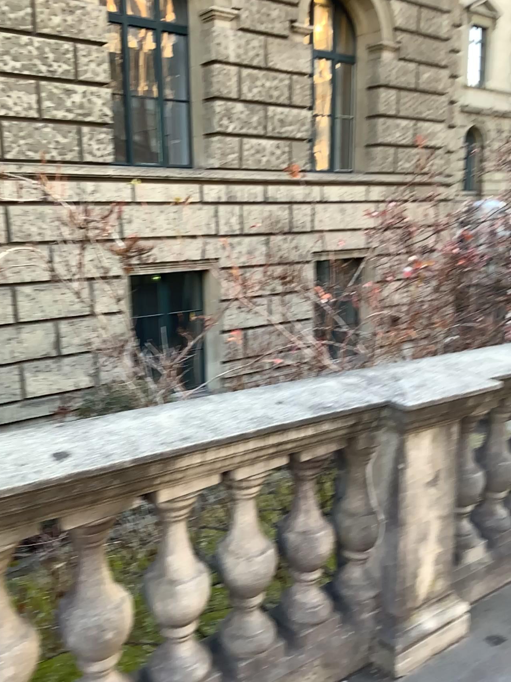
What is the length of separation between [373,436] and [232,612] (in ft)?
2.44

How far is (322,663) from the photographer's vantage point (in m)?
2.19

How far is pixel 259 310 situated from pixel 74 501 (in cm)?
187

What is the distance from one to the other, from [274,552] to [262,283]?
1.51m

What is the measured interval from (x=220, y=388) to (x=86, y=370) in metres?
0.67

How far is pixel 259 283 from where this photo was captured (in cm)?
327

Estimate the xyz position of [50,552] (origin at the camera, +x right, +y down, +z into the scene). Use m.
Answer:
(-0.71, 0.73, 2.22)

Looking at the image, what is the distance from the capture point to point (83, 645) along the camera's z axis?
1.69 metres

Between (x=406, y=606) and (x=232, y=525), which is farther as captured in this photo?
(x=406, y=606)

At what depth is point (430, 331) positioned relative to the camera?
285cm

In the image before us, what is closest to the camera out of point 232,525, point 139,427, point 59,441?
point 59,441

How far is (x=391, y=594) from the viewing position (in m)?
2.30

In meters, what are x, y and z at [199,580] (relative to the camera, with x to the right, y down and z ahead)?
(-0.17, 0.71, 1.90)

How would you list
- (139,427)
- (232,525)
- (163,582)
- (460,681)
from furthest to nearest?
1. (460,681)
2. (232,525)
3. (163,582)
4. (139,427)

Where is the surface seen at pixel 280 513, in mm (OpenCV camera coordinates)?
(87, 596, 2191)

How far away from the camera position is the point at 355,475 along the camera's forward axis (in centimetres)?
230

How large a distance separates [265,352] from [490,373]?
39.3 inches

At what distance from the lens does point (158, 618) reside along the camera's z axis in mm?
1850

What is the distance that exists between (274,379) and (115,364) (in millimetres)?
631

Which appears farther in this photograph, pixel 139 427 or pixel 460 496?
pixel 460 496

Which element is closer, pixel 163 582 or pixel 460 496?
pixel 163 582

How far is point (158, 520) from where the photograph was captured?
1.85 m

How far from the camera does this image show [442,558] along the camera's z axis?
2.45 m
